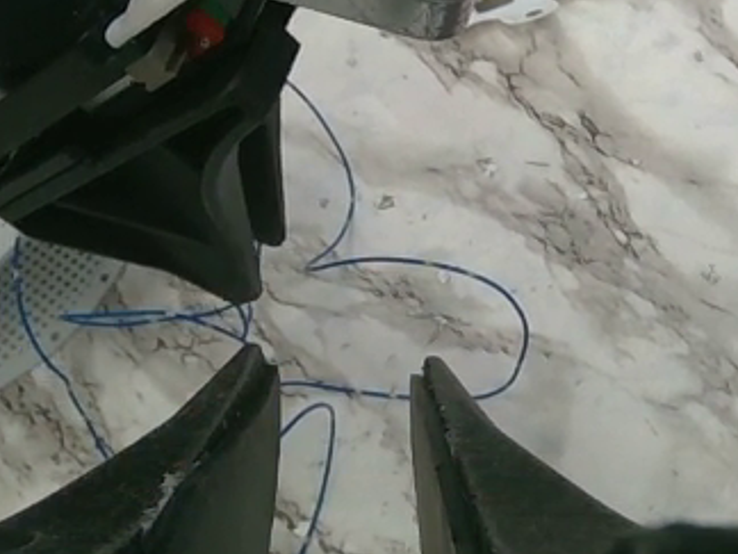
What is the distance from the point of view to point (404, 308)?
1.144 ft

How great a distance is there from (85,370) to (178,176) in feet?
0.50

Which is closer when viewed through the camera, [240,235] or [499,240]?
[240,235]

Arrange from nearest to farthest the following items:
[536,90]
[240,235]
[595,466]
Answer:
[240,235], [595,466], [536,90]

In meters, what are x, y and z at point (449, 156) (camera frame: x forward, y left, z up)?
(0.377, -0.034, 0.051)

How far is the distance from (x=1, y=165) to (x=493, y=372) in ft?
0.62

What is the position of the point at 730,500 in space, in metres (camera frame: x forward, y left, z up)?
(0.306, -0.124, -0.077)

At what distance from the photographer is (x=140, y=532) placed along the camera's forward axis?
0.255 feet

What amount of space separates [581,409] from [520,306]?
4.6 centimetres

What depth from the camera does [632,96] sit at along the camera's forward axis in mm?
381

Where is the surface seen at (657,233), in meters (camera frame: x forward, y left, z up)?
(0.352, -0.114, 0.017)

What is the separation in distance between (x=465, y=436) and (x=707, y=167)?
0.29 meters

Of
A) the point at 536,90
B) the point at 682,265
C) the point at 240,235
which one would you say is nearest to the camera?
the point at 240,235

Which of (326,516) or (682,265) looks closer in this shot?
(326,516)

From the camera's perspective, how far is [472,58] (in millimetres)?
397

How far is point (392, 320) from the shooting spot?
1.139 feet

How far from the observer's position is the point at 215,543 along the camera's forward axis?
9.3 cm

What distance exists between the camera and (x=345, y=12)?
0.15 metres

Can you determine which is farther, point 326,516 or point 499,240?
point 499,240

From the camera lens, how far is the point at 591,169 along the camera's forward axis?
0.37 meters

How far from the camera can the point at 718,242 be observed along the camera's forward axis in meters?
0.35

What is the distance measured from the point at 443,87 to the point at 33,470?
22.9 centimetres

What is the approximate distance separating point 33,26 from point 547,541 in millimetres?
154
